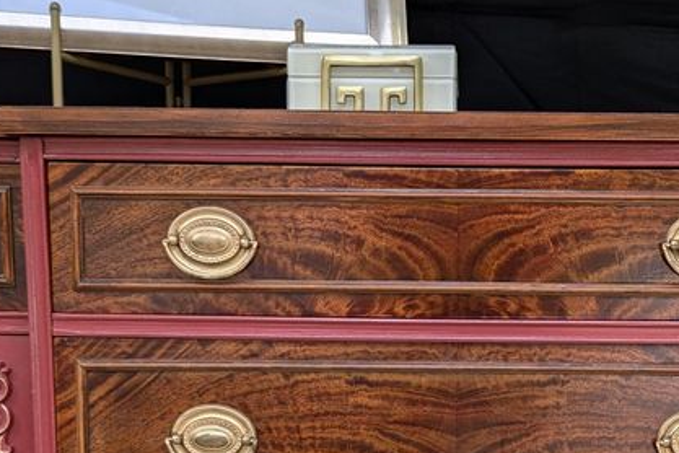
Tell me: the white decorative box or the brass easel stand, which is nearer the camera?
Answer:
white decorative box
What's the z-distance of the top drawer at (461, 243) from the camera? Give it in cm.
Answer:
86.2
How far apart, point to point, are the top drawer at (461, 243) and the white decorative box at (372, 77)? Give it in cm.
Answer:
18.0
